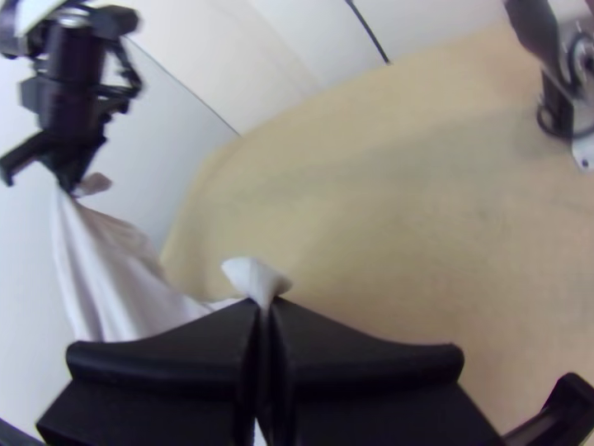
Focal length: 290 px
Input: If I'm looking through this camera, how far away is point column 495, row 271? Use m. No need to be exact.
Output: About 0.17 meters
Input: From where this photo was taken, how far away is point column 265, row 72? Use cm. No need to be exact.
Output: About 127 centimeters
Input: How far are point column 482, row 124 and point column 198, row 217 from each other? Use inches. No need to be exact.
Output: About 19 inches
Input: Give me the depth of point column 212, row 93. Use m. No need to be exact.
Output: About 0.93 meters
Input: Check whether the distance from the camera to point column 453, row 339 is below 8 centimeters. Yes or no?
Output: No
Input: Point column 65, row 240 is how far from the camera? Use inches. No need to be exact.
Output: About 9 inches
